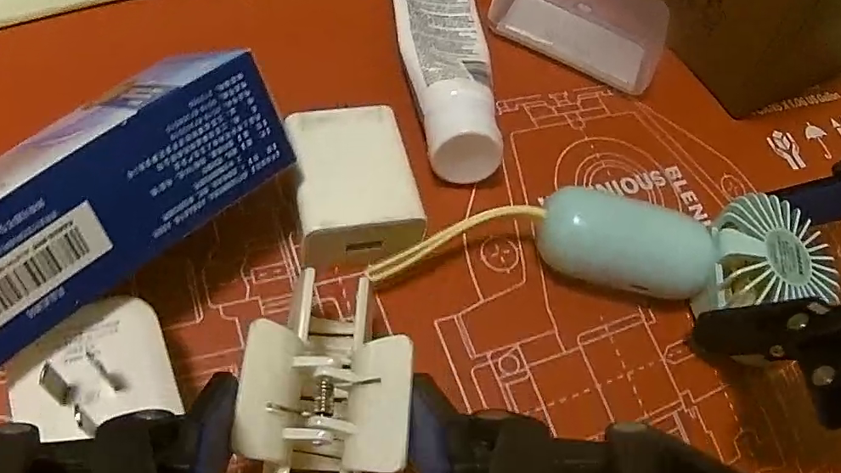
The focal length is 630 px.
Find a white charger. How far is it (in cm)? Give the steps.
Position in the image: (357, 185)
Opposite edges: (346, 107), (367, 262)
Size in the image = √((367 − 346)² + (262 − 107)²) = 156 px
True size ≈ 5.6 cm
Depth = focal length × true size ÷ size in the image = 630 × 5.6 ÷ 156 = 22.6 cm
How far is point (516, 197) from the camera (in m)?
0.241
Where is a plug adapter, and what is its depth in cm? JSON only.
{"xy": [93, 372], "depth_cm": 16.2}
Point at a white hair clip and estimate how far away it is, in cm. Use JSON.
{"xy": [322, 399], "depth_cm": 14.8}
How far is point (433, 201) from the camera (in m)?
0.237
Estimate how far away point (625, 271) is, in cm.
20.1
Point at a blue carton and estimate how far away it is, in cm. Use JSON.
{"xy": [103, 195], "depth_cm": 16.1}
